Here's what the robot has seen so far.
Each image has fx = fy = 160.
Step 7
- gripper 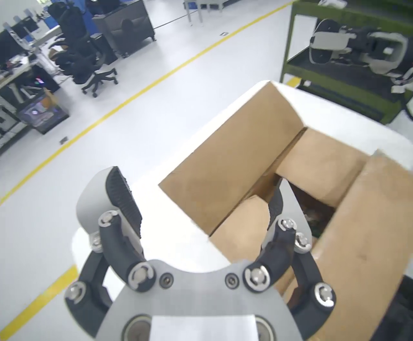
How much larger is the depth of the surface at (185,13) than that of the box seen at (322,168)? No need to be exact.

12 feet

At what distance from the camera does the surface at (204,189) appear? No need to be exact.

1 foot

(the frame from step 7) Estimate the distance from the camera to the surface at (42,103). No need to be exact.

6 feet

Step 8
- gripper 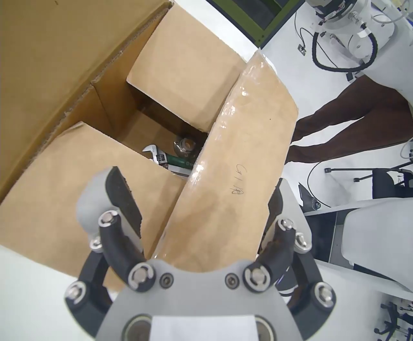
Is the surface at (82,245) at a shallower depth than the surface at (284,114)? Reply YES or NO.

YES

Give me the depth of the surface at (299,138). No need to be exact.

4 feet

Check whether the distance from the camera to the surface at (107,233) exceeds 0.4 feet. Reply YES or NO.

NO

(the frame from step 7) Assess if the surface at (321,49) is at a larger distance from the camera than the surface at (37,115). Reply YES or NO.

NO

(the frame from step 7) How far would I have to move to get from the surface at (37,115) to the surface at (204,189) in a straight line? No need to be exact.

10 feet

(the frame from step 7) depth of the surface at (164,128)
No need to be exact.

6 feet

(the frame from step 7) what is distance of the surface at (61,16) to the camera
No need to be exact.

5 feet

